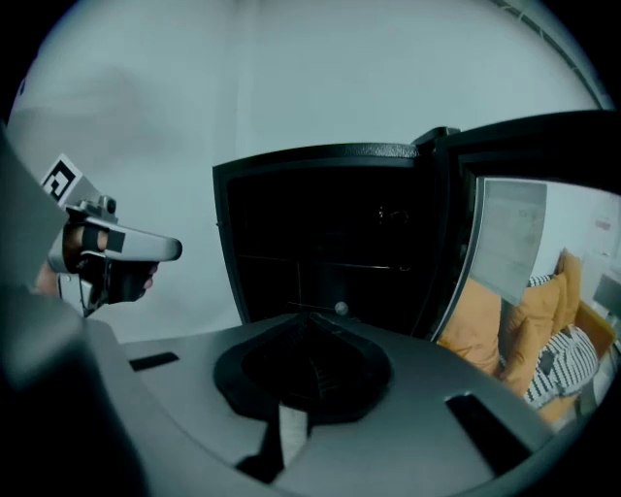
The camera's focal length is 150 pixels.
Depth-wise, the spot at pixel (213, 291) exceeds the spot at pixel (245, 315) by 11.2 inches.
Seen from the camera, the spot at pixel (203, 322) lies at a depth of 20.7 inches.
Looking at the spot at pixel (186, 150) and the spot at pixel (212, 325), the one further back is the spot at pixel (212, 325).
